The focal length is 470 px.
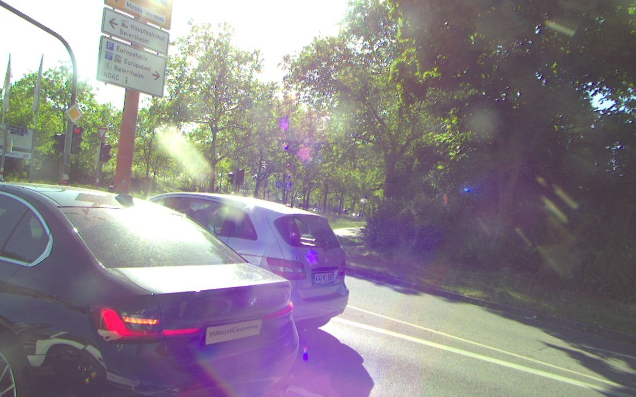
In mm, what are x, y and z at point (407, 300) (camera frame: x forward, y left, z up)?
(10189, -1896, -2103)

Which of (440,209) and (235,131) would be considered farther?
(235,131)

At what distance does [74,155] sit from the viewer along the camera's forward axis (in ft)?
43.5

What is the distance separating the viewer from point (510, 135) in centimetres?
1194

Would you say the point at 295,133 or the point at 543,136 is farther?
the point at 295,133

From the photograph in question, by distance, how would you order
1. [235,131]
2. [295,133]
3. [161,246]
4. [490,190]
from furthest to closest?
1. [235,131]
2. [295,133]
3. [490,190]
4. [161,246]

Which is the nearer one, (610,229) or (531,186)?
(610,229)

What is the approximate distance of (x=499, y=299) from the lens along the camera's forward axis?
36.1 feet

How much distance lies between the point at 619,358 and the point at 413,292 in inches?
191

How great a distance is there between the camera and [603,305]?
11.4 metres

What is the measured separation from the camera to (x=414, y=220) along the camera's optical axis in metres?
16.8

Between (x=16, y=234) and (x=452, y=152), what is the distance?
40.4 ft

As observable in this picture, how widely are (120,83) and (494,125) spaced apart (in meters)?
9.83

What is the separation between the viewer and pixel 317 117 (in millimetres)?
29622

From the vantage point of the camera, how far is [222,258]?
10.7ft

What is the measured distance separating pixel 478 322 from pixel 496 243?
5856 mm

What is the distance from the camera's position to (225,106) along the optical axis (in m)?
36.9

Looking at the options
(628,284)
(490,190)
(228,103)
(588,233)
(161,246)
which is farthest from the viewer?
(228,103)

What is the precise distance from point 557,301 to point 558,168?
5.97 m

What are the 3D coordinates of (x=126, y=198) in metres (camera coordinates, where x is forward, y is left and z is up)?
(3.69, 1.54, 0.00)

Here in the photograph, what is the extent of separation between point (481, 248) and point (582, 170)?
4691 mm

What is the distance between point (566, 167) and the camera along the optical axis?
52.5 ft

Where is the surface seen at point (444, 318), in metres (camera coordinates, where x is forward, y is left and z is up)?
(8.75, -2.30, -2.12)
